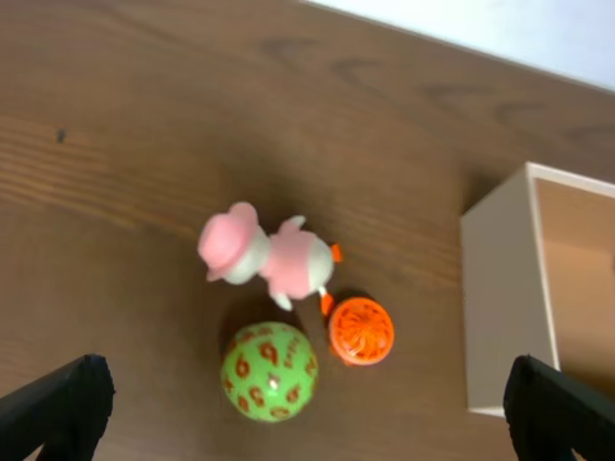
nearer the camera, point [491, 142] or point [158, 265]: point [158, 265]
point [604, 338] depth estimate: 40.5cm
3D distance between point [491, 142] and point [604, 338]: 23.5cm
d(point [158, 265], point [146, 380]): 8.9cm
